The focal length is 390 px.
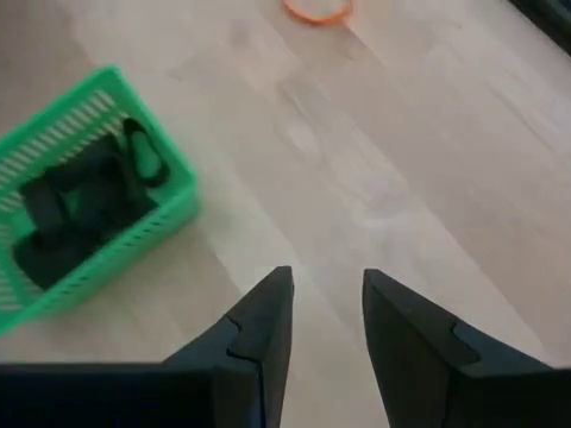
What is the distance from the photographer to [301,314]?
10.14 inches

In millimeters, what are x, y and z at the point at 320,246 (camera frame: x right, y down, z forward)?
(24, 23, 268)

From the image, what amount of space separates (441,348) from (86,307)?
0.905ft

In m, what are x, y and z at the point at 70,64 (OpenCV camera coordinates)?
(-0.184, -0.128, 0.332)

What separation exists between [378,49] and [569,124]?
148 millimetres

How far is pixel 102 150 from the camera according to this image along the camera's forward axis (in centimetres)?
27.8

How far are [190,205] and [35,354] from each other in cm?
15.7

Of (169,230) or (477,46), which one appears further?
(477,46)

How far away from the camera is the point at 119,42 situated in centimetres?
33.2

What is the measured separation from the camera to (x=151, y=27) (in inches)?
13.05

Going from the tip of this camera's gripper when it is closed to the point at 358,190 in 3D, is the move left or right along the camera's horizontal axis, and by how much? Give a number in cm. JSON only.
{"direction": "right", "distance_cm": 3.9}

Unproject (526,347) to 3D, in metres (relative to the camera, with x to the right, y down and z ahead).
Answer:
(0.151, 0.084, 0.236)

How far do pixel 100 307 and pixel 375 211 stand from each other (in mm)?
207

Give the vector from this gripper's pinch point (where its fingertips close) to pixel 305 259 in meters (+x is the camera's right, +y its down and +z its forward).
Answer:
(0.001, 0.012, 0.158)

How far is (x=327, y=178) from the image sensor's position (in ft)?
0.92

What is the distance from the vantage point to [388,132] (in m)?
0.28

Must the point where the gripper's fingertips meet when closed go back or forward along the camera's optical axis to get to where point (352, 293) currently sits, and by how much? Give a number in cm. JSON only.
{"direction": "forward", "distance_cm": 14.8}

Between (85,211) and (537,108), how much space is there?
0.32 m

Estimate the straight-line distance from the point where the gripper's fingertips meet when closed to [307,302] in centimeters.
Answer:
15.6

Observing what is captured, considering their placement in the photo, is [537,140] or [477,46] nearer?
[537,140]

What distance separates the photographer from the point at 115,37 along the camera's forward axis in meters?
0.33

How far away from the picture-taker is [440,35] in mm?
298

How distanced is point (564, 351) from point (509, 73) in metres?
0.20

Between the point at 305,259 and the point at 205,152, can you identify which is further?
the point at 205,152

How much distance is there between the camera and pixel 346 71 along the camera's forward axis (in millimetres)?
299
